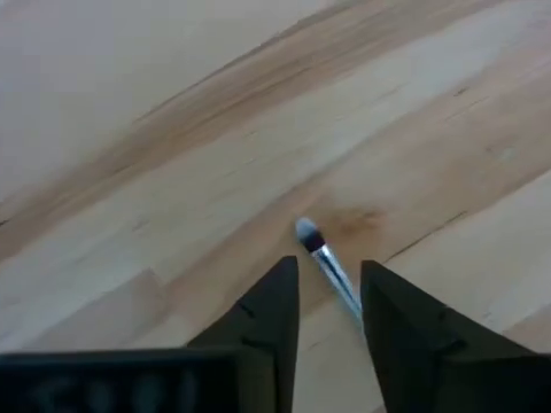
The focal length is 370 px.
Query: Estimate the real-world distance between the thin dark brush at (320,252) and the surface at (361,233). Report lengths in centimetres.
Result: 1.6
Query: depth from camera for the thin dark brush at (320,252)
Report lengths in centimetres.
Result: 12.9
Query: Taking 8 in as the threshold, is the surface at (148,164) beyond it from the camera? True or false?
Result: False
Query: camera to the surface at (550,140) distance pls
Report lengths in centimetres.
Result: 12.5
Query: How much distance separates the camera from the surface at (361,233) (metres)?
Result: 0.130
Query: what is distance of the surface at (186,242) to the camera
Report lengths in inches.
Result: 5.2
